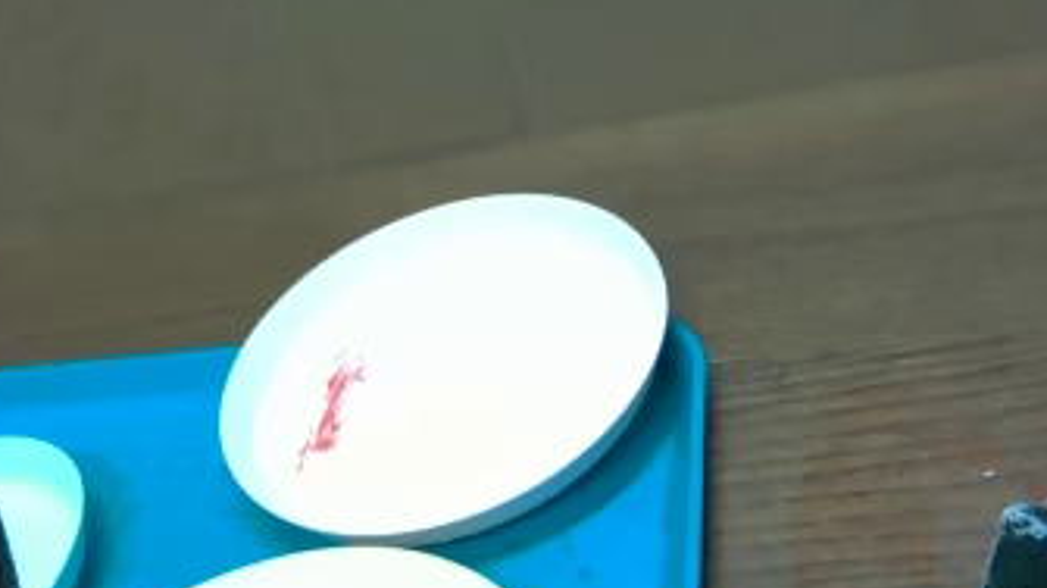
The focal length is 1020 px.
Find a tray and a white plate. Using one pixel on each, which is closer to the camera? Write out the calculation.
Tray: pixel (598, 558), depth ≈ 32.4 cm
White plate: pixel (435, 383), depth ≈ 42.1 cm
Compare the depths: 32.4 < 42.1
Closer to the camera: tray
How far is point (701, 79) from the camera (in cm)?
61.3
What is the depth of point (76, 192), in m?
0.754
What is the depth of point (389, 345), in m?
0.447
